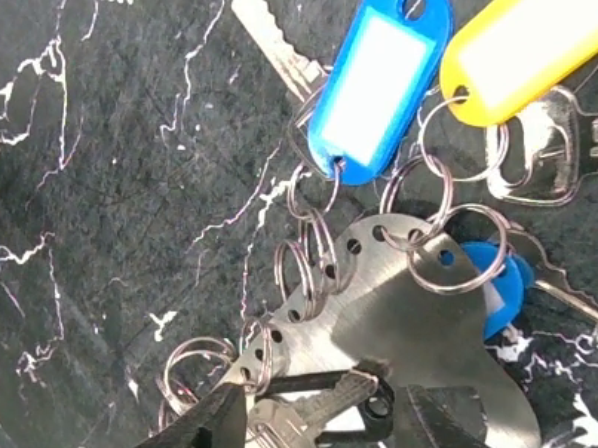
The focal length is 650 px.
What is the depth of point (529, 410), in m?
0.16
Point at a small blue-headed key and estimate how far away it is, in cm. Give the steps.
Position in the image: (393, 40)
Edges: (337, 58), (421, 96)
Size in pixels = √((421 − 337)² + (96 − 58)²) = 92 px
Actual size ≈ 2.2 cm
Distance from the camera = focal length × actual size ÷ size in pixels = 650 × 2.2 ÷ 92 = 15.5 cm
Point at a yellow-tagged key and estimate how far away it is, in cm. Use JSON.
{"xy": [569, 6], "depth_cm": 12.2}
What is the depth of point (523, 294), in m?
0.15
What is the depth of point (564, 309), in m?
0.15
